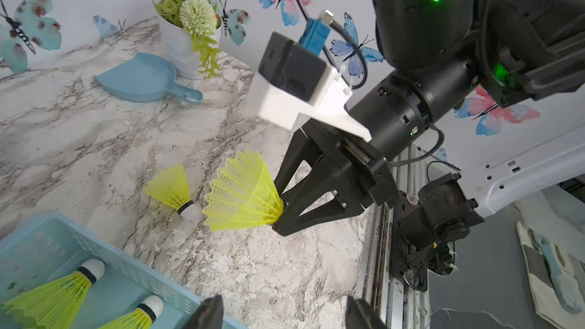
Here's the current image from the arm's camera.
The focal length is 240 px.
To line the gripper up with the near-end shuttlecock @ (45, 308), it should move 23 cm to the left and 13 cm down.
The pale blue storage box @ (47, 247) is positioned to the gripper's left.
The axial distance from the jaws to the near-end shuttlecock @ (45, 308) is 9 cm.
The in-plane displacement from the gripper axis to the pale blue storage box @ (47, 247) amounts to 26 cm to the left and 9 cm down.
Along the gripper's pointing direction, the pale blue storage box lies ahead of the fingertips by 13 cm.
